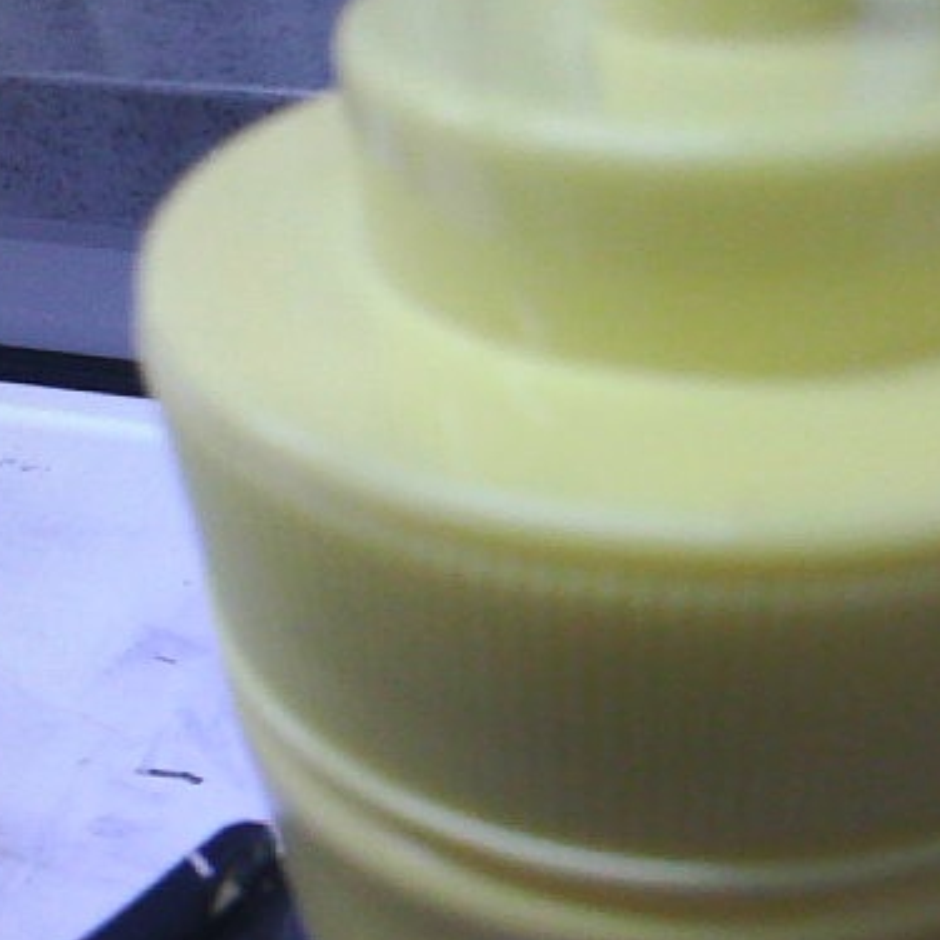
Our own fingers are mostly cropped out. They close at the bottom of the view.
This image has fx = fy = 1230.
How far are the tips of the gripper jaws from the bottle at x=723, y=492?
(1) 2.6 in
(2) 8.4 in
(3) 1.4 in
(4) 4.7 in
(1)
